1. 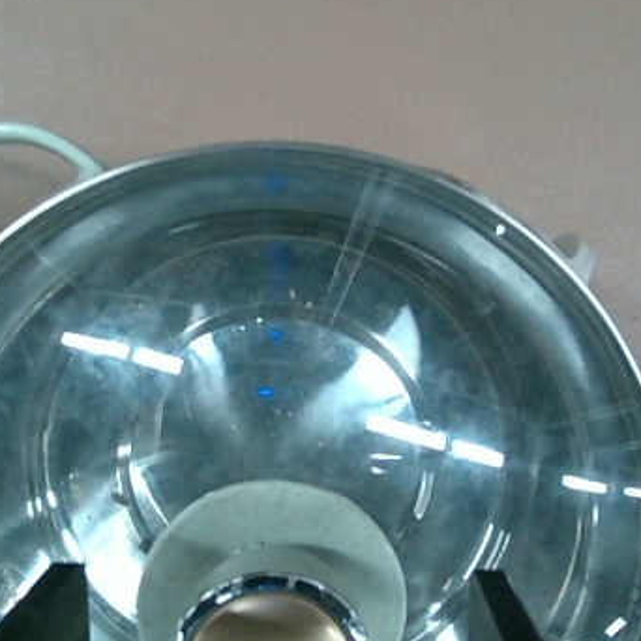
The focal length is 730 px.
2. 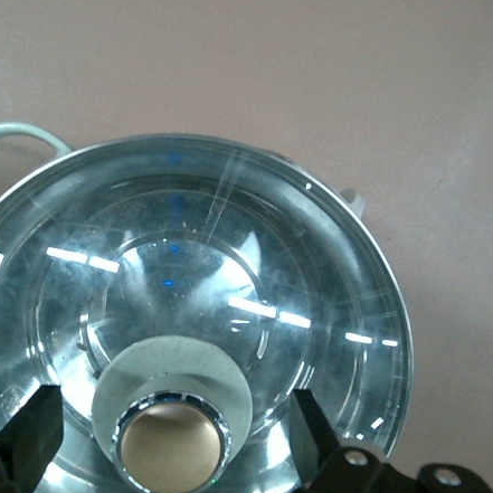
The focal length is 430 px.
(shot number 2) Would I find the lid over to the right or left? Left
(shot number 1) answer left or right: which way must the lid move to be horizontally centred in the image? Right
